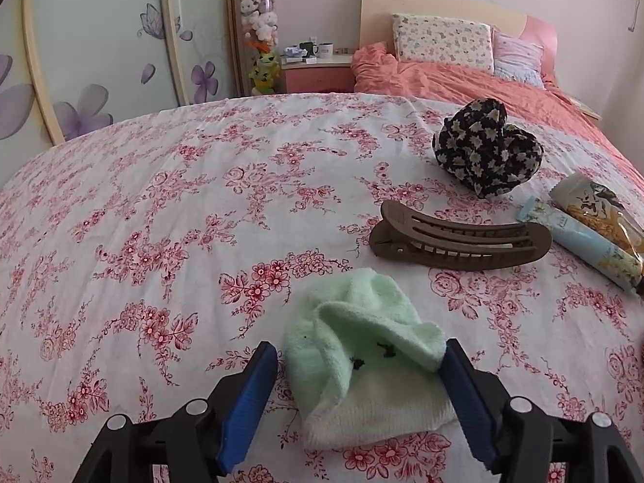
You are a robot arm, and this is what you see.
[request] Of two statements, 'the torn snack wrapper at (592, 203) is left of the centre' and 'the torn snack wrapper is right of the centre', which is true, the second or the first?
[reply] The second
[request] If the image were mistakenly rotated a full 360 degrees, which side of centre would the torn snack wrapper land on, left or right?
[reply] Right
